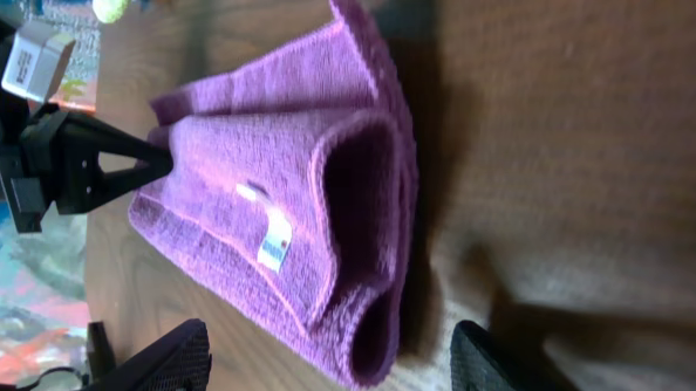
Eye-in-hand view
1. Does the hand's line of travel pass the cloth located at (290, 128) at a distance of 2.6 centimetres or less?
Nope
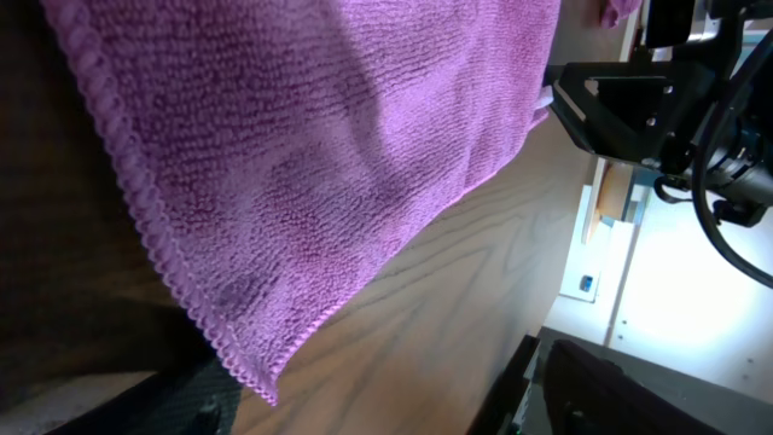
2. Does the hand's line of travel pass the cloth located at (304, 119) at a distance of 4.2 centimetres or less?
Nope
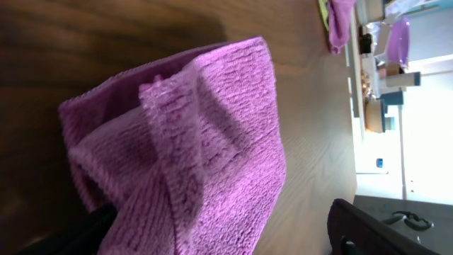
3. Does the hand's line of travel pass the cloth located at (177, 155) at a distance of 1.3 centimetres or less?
Nope
